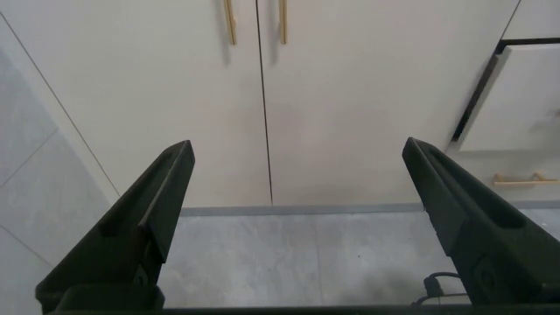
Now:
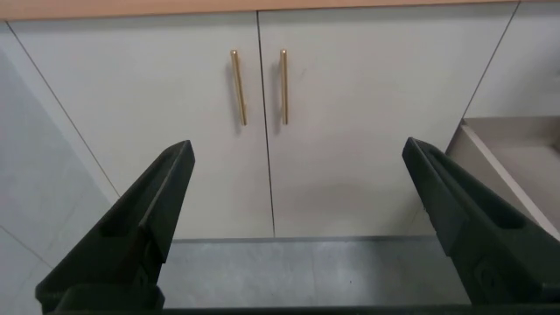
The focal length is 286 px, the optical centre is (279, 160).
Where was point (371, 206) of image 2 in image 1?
[382, 163]
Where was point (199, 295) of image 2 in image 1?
[185, 271]
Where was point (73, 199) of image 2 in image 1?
[30, 149]
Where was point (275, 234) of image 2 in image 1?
[272, 203]
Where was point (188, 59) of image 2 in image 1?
out of view
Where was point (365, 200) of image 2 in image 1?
[375, 156]
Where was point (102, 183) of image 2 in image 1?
[67, 133]
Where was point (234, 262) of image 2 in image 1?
[227, 236]
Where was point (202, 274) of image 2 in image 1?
[190, 249]
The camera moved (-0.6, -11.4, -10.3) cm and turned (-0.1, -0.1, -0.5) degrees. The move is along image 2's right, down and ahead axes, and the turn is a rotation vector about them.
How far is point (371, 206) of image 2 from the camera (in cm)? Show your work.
Same point in image 1: (382, 163)
Lens distortion: small
With the camera's turn undone = (382, 163) rotated by (0.1, 0.1, 0.5) degrees = (383, 163)
Disparity in y = 163 - 206 = -43 px
Pixels from centre = 163 - 160 = 3 px
Depth = (focal length * move down - pixels from centre * move ahead) / disparity = (286 * (-11.4) - 3 * (-10.3)) / (-43) = (-3260.4 - (-30.9)) / (-43) = -3229.5 / (-43) = 75.1 cm
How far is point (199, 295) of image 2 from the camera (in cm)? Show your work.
Same point in image 1: (185, 271)
Lens distortion: small
With the camera's turn undone = (185, 271) rotated by (0.1, 0.1, 0.5) degrees = (185, 270)
Disparity in y = 270 - 295 = -25 px
Pixels from centre = 270 - 160 = 110 px
Depth = (focal length * move down - pixels from centre * move ahead) / disparity = (286 * (-11.4) - 110 * (-10.3)) / (-25) = (-3260.4 - (-1133)) / (-25) = -2127.4 / (-25) = 85.1 cm
